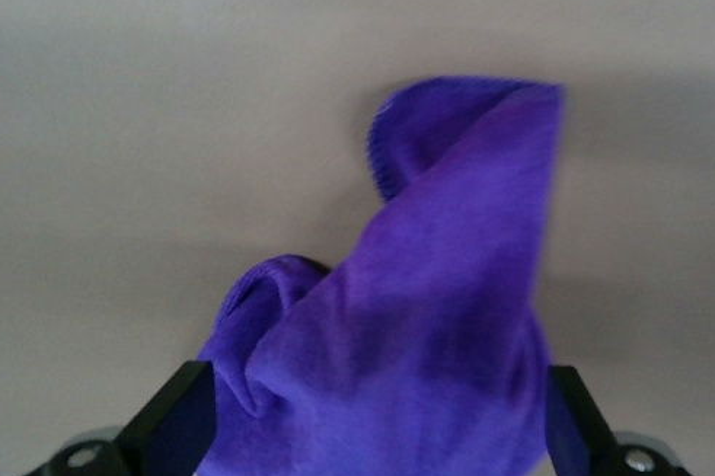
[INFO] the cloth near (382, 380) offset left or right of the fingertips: 3 millimetres left
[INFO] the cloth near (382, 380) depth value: 196 millimetres
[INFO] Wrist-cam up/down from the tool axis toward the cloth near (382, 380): Down
